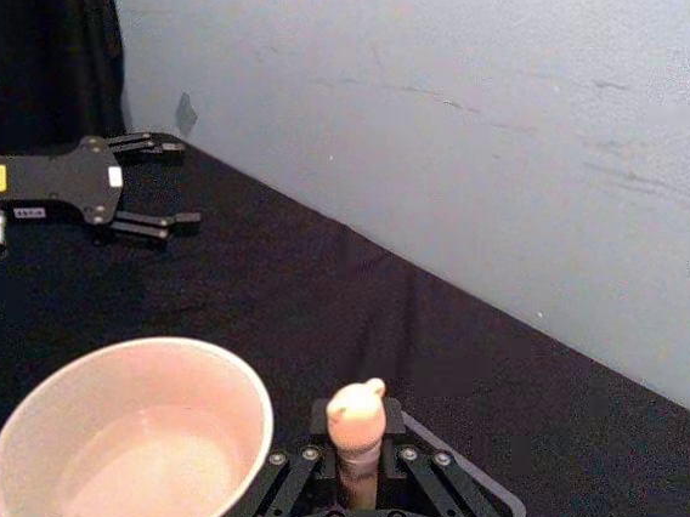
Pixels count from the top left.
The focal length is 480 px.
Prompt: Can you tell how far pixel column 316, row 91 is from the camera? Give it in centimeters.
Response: 56.0 cm.

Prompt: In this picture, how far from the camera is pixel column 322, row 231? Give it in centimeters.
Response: 57.5 cm.

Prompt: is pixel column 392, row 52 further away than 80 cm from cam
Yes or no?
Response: No.

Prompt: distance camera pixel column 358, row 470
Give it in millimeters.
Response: 141 mm.

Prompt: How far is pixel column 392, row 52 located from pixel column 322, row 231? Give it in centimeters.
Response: 21.2 cm.

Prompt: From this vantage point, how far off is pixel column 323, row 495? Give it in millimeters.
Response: 131 mm.

